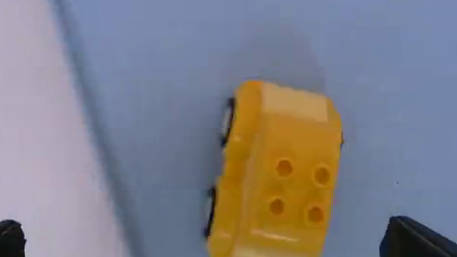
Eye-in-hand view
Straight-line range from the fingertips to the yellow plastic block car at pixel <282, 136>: 84 mm.
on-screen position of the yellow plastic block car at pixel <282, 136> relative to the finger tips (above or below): Above.
